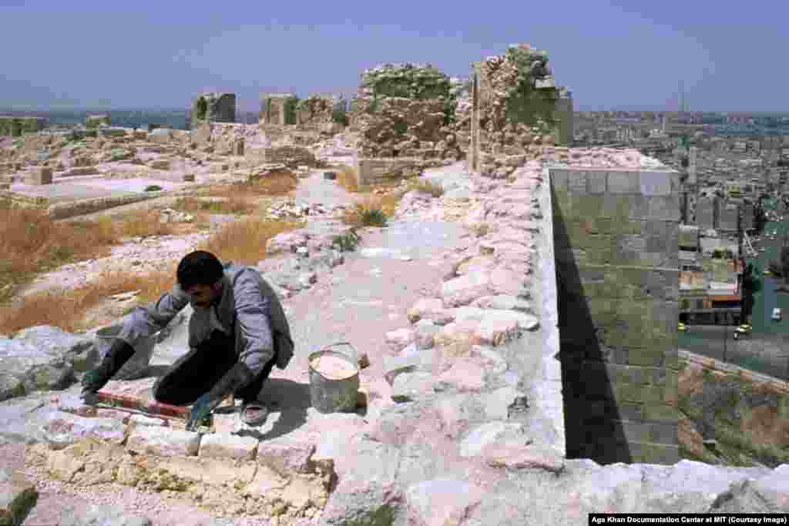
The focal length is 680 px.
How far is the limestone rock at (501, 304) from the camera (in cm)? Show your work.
Opposite edges: (471, 303), (532, 309)
Actual size ≈ 34.2 cm
Size in the image = √((532 − 471)² + (309 − 303)²) = 61 px
Distance from the camera = focal length × actual size / size in the image = 680 × 34.2 / 61 = 381.2 cm
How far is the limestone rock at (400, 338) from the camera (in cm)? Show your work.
Opposite edges: (385, 339), (414, 339)
Actual size ≈ 17.5 cm
Size in the image = 414 − 385 = 29 px
Distance from the camera = focal length × actual size / size in the image = 680 × 17.5 / 29 = 410.3 cm
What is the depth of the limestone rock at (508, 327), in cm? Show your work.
Opposite edges: (480, 326), (538, 326)
Actual size ≈ 29.1 cm
Size in the image = 538 − 480 = 58 px
Distance from the camera = focal length × actual size / size in the image = 680 × 29.1 / 58 = 341.2 cm
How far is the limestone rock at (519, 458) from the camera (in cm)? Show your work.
Opposite edges: (484, 454), (563, 460)
Actual size ≈ 25.1 cm
Size in the image = √((563 − 484)² + (460 − 454)²) = 79 px
Distance from the camera = focal length × actual size / size in the image = 680 × 25.1 / 79 = 216.1 cm
